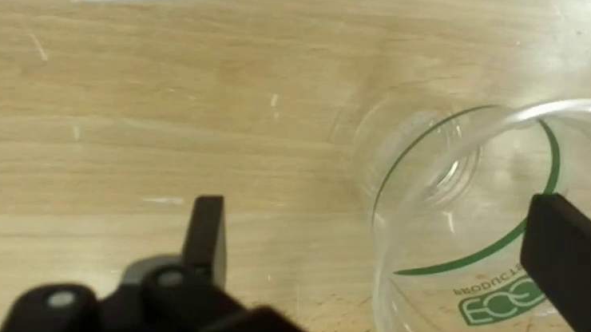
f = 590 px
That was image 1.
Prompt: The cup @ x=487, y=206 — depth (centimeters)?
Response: roughly 27.1cm

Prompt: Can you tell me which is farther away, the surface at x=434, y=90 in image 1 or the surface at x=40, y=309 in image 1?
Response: the surface at x=434, y=90 in image 1

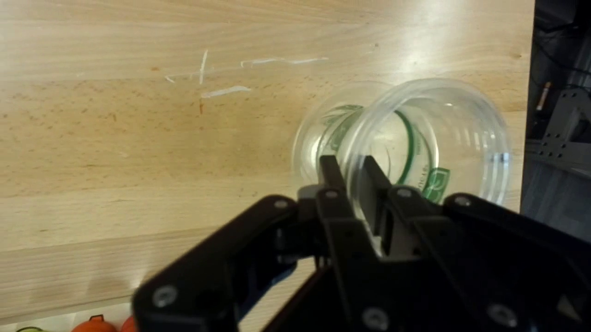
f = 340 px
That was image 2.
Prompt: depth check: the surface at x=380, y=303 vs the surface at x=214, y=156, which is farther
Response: the surface at x=214, y=156

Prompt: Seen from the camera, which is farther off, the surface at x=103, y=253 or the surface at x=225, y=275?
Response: the surface at x=103, y=253

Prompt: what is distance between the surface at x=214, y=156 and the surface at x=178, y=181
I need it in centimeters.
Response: roughly 3.6cm

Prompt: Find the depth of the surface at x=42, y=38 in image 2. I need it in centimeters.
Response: roughly 24.8cm

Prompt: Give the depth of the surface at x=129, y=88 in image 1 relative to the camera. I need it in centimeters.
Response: roughly 22.9cm

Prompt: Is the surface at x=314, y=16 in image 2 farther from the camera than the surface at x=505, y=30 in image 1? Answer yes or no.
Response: yes

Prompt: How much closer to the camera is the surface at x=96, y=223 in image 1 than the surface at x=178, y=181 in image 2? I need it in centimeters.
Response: 4.3cm

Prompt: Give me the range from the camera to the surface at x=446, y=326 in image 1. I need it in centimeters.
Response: roughly 29.1cm

